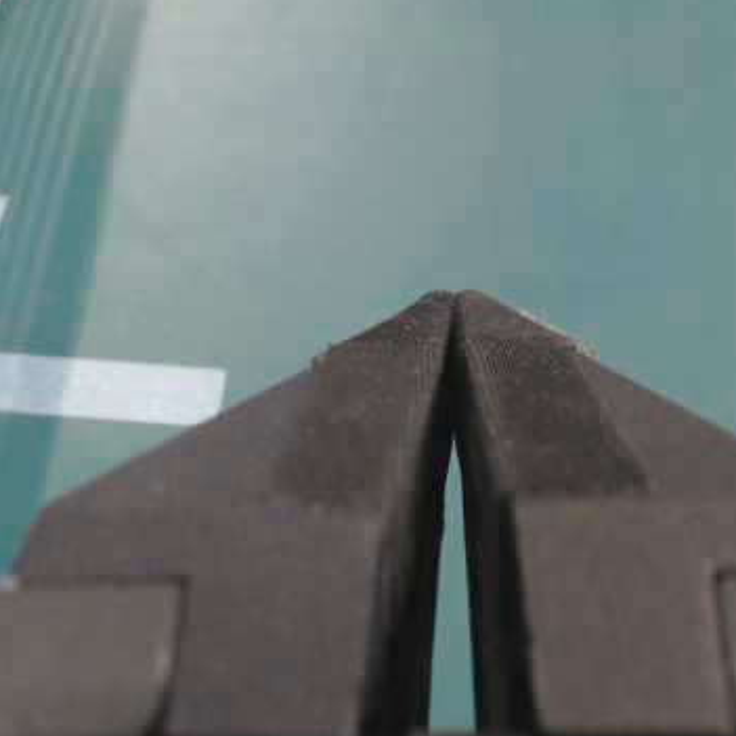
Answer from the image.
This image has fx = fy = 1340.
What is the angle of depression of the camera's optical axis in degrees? 52
